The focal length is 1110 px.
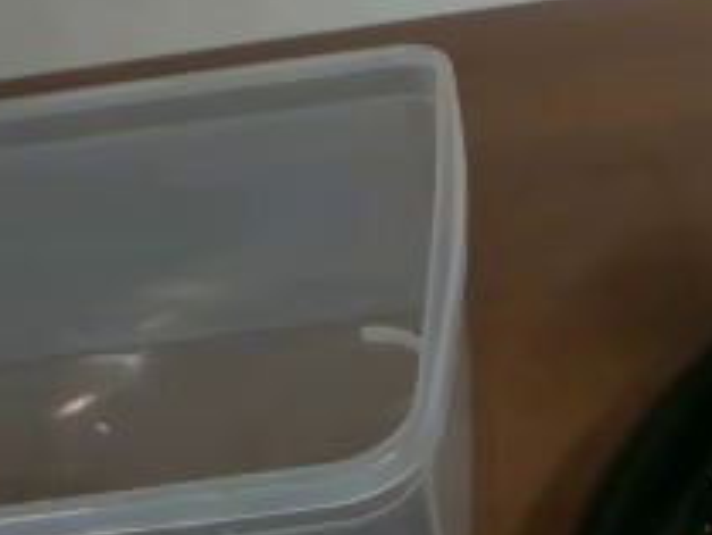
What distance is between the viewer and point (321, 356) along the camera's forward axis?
15.63 inches

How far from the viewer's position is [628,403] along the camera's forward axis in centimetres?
34.6

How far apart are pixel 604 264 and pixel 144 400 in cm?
16.9

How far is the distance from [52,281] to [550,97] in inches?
9.40

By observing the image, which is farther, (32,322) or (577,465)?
(32,322)

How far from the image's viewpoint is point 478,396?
0.36 m

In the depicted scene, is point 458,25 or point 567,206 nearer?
point 567,206

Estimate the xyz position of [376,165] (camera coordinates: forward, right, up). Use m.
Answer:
(0.381, 0.008, 0.035)

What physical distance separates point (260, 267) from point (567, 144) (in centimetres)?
15.3

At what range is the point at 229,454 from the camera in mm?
369

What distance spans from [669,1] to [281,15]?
21.9cm

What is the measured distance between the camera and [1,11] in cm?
64.8

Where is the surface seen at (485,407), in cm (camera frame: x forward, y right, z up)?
(36.0, 4.3, -4.4)

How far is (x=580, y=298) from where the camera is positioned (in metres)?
0.39

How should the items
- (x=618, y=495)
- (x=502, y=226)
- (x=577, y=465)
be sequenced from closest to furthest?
(x=618, y=495) < (x=577, y=465) < (x=502, y=226)

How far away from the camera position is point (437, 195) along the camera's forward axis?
0.28 metres

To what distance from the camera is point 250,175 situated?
38.6 cm

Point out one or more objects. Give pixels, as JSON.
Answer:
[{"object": "clear plastic tub", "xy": [39, 322]}]
